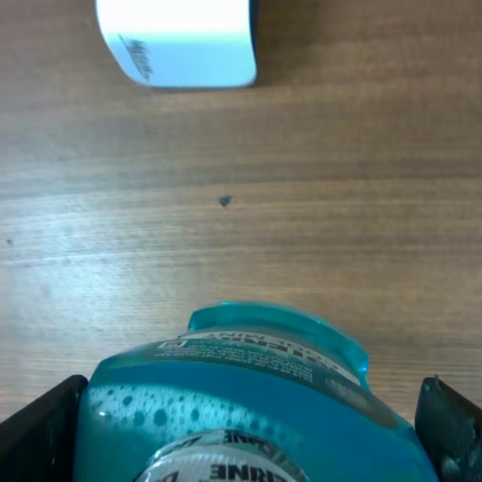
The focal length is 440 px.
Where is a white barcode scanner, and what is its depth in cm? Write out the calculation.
Location: (178, 40)
Endpoints: (107, 44), (253, 44)
Size in pixels = 253 − 107 = 146 px
Real size ≈ 8.9 cm
Depth = focal length × real size / size in pixels = 440 × 8.9 / 146 = 26.8 cm
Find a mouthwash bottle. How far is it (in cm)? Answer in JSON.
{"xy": [236, 402], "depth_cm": 8.2}
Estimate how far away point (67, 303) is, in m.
0.30
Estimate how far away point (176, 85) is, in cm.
29.3
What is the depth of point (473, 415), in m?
0.07
